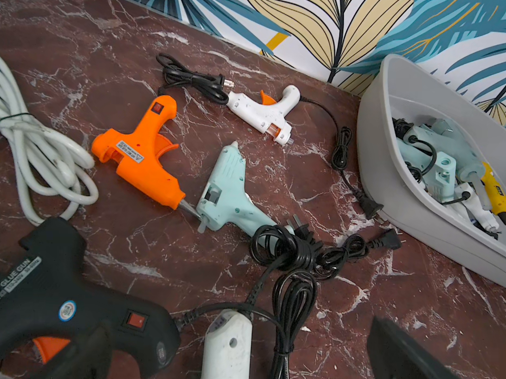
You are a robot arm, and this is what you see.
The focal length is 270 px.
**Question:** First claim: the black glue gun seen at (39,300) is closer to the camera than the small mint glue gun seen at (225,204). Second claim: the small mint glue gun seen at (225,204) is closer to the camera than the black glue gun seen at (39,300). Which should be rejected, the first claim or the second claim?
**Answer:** The second claim

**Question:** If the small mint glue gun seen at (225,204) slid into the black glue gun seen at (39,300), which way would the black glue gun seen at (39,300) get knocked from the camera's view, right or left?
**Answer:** Left

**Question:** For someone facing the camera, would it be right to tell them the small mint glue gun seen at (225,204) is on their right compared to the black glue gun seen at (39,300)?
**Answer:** No

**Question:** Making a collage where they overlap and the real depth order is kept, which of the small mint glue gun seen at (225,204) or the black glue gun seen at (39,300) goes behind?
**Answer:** The small mint glue gun

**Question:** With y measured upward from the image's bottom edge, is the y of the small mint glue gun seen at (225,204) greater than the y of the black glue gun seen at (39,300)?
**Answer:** Yes

